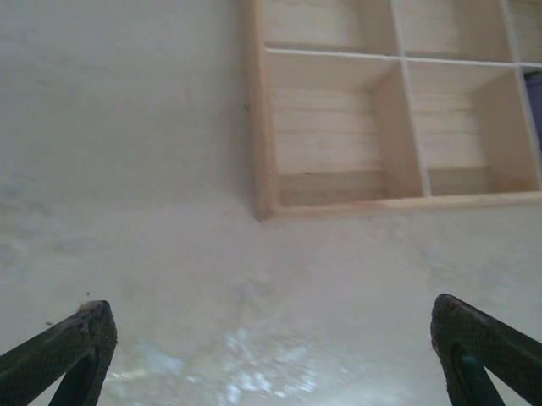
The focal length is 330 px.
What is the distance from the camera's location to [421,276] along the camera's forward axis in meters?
0.278

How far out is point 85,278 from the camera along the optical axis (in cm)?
22.2

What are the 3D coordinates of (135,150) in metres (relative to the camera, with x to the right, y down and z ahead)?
(-0.098, -0.037, 0.243)

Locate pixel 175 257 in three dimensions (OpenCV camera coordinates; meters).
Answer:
(-0.066, 0.041, 0.237)

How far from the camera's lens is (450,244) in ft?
0.947

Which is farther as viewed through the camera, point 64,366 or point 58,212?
point 58,212

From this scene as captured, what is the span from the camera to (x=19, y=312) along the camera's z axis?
21.1 cm

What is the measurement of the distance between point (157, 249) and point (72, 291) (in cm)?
6.1

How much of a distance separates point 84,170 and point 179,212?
0.073 meters

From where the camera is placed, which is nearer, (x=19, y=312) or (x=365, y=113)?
(x=19, y=312)

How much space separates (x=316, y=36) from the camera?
292 mm

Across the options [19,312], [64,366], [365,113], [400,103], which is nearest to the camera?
[64,366]

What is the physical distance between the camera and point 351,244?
26.8 centimetres

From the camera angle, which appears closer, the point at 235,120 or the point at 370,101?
the point at 235,120

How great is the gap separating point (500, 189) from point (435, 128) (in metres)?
0.079

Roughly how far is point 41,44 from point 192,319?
0.231 m

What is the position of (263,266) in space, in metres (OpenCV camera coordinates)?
(-0.003, 0.050, 0.250)

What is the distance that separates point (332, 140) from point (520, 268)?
0.213 meters

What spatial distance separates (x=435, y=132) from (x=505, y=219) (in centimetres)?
10.6

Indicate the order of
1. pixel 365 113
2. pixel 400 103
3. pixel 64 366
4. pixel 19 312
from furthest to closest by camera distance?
pixel 365 113 > pixel 400 103 > pixel 19 312 > pixel 64 366

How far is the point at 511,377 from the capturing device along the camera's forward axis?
0.066m

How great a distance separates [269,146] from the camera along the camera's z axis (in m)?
0.213

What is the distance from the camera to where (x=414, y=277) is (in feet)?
0.905
